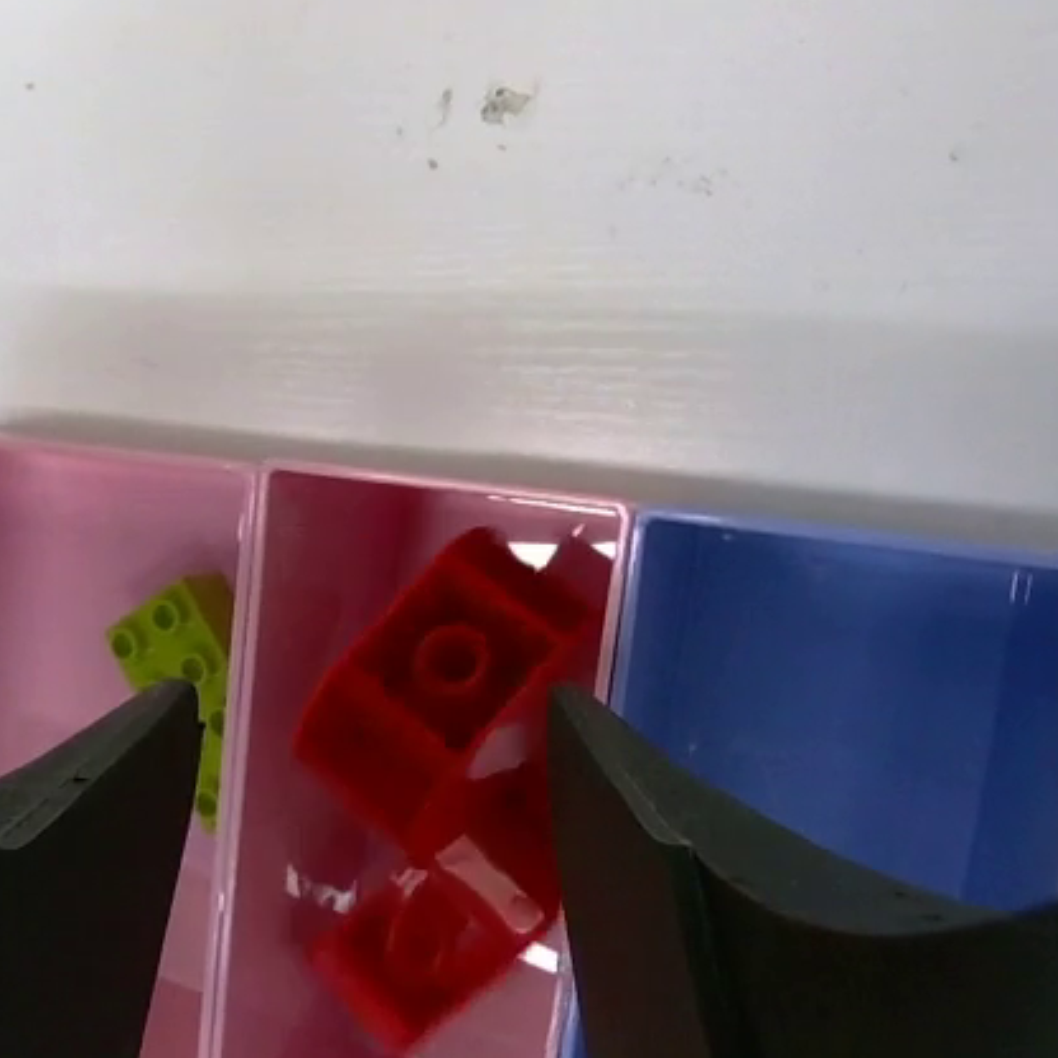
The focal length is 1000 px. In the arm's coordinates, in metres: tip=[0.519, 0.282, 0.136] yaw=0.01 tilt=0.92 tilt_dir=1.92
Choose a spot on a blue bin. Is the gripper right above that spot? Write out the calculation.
Blue bin: pixel (901, 698)
Going straight down, the gripper lands at: (470, 673)
Offset right in the picture ≈ 0.076 m
Offset up in the picture ≈ -0.009 m
Picture right, in the arm's axes = (cos(yaw), sin(yaw)) = (cos(0.01), sin(0.01)) = (1.000, 0.010)
Picture up, in the arm's axes = (-sin(yaw), cos(yaw)) = (-0.010, 1.000)
Move = offset right × picture right + offset up × picture up = 0.076 × (1.000, 0.010) + (-0.009) × (-0.010, 1.000) = (0.076, -0.008) m
New position = tip + move = (0.519, 0.282) + (0.076, -0.008) = (0.595, 0.274) m
Distance to move = √(0.076² + (-0.008)²) = 0.076 m
Lined up (within 0.02 m)? 0.076 ≥ 0.02, so no
